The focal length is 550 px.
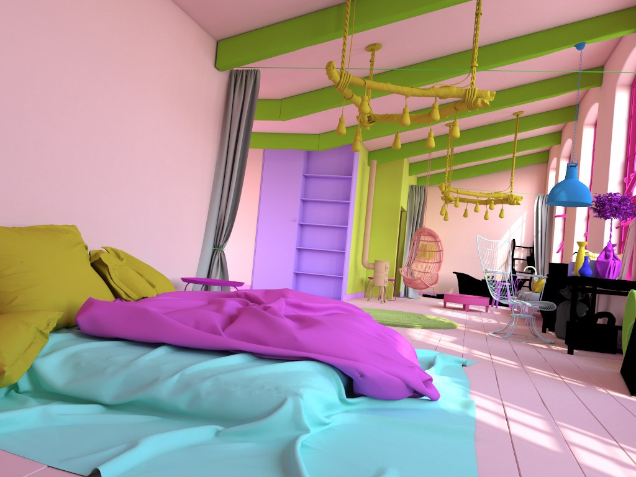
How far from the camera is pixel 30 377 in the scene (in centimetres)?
250

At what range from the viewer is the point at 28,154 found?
3519 mm

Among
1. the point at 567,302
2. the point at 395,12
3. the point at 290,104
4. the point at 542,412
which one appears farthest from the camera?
the point at 290,104

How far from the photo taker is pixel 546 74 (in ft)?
27.9

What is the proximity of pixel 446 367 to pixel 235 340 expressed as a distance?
2.16 meters

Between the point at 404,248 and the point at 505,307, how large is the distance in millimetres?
2805

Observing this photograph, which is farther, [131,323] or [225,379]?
[131,323]

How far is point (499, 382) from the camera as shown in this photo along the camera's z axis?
3.85 meters

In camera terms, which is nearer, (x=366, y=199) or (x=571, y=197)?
(x=571, y=197)

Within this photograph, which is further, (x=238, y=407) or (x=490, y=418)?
(x=490, y=418)

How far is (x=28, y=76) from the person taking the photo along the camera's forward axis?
11.4 ft

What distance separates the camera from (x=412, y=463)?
2107 millimetres

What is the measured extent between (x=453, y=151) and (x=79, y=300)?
1093 centimetres

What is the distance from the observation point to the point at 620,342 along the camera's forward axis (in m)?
6.30

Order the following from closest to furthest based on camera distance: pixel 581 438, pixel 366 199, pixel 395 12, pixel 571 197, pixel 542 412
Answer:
1. pixel 581 438
2. pixel 542 412
3. pixel 395 12
4. pixel 571 197
5. pixel 366 199

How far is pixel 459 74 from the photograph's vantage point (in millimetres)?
7167

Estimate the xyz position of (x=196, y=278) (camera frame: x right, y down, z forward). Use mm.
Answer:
(-1187, 329, 5384)

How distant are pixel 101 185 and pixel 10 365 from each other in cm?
216

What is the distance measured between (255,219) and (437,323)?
4.80 metres

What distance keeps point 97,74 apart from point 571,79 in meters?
7.35

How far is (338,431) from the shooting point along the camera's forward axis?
94.7 inches

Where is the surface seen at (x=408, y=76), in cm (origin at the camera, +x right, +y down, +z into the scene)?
(119, -222, 728)

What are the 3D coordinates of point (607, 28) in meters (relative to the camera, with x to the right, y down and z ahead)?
(3.50, -2.62, 6.66)
